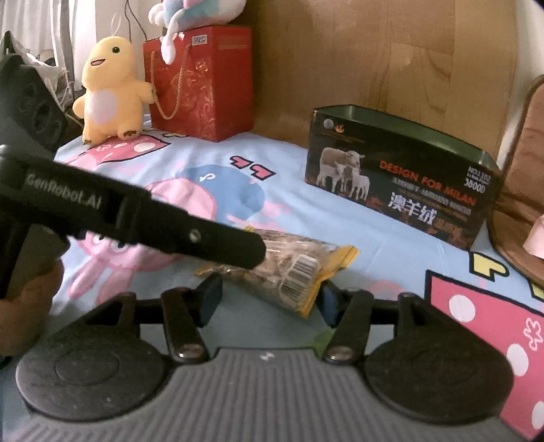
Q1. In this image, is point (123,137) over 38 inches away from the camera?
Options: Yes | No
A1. No

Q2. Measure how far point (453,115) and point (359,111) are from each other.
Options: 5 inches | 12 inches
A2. 5 inches

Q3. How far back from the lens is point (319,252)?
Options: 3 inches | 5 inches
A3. 5 inches

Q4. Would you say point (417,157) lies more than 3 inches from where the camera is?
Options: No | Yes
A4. Yes

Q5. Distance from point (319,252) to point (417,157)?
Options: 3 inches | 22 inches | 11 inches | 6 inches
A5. 6 inches

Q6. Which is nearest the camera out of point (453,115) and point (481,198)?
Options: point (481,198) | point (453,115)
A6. point (481,198)

